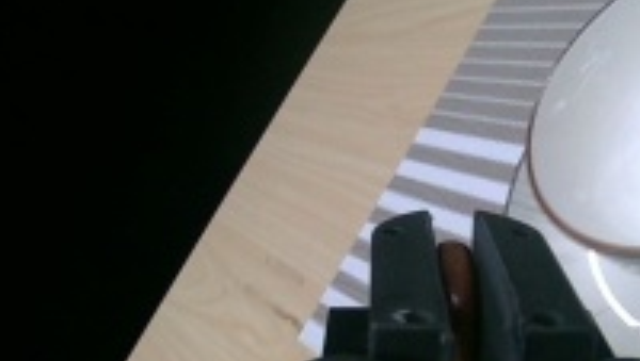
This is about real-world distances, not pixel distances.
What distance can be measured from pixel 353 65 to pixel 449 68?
11.6cm

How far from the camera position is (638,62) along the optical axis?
0.812ft

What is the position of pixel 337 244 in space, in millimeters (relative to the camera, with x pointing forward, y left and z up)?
(436, -12, -40)

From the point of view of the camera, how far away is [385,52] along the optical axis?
513mm

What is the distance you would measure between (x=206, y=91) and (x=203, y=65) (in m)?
0.040

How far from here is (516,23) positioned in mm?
411

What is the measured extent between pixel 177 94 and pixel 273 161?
59.6 cm

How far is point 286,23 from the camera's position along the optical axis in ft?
3.934

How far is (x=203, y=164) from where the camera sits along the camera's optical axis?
3.779ft

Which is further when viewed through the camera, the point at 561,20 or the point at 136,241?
the point at 136,241

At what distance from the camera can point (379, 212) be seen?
1.376ft

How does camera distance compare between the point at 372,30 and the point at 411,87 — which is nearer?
the point at 411,87

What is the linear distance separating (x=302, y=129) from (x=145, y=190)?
24.19 inches

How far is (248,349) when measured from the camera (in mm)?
453

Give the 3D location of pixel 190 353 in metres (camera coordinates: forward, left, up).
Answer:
(0.504, 0.092, -0.125)

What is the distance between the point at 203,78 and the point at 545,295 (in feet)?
3.575

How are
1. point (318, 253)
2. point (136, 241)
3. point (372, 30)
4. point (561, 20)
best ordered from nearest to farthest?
point (561, 20) → point (318, 253) → point (372, 30) → point (136, 241)

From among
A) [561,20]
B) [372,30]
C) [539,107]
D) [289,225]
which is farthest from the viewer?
[372,30]

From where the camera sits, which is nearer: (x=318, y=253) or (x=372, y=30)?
(x=318, y=253)

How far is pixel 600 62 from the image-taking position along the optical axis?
9.84 inches

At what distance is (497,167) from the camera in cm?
36.1

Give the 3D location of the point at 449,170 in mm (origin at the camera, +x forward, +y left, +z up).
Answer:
(389, -73, 5)

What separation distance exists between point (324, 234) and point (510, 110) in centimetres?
14.6
